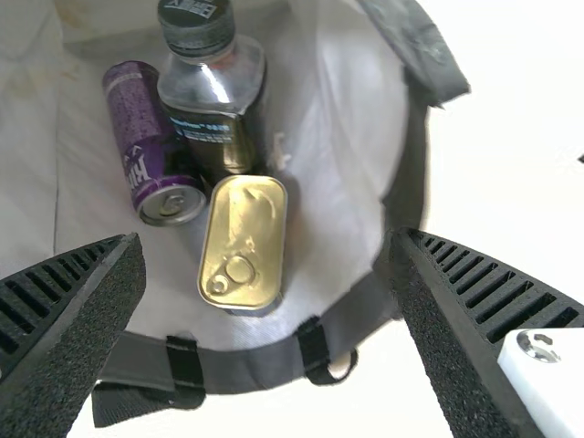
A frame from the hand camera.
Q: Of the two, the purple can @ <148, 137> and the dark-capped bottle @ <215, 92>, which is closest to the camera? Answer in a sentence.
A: Checking the purple can @ <148, 137> against the dark-capped bottle @ <215, 92>, the one with less depth is the dark-capped bottle.
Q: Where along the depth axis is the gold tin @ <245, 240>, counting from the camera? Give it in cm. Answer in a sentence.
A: The camera is separated from the gold tin @ <245, 240> by 24.8 cm.
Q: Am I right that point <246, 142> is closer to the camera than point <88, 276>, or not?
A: no
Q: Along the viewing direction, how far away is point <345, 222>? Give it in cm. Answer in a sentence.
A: The estimated depth of point <345, 222> from the camera is 30.7 cm.
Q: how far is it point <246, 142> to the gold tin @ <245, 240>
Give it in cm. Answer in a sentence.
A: Going straight from point <246, 142> to the gold tin @ <245, 240> covers 6.6 cm.
